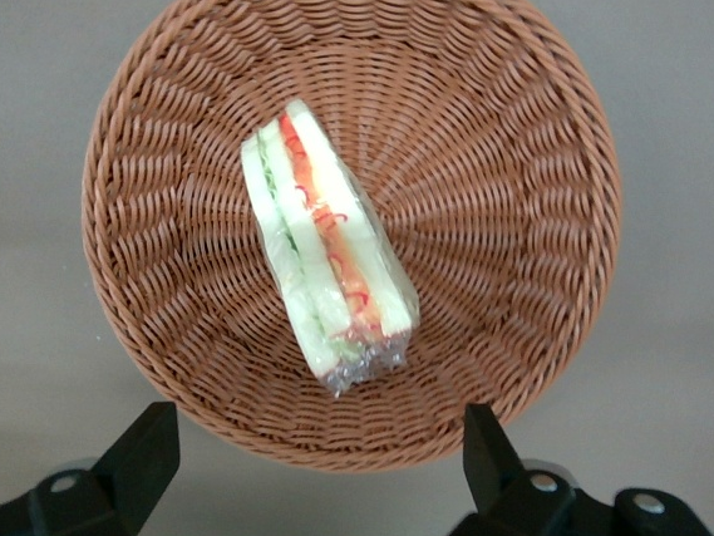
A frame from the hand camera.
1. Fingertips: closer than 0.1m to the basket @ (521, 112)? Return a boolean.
False
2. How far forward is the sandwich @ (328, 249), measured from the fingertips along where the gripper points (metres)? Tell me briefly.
Approximately 0.062m.
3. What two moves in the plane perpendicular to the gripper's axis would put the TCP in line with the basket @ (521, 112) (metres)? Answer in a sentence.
The gripper should go 0.104m right and 0.113m up.
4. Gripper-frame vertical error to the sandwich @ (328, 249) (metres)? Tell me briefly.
Estimate: 0.046m up.
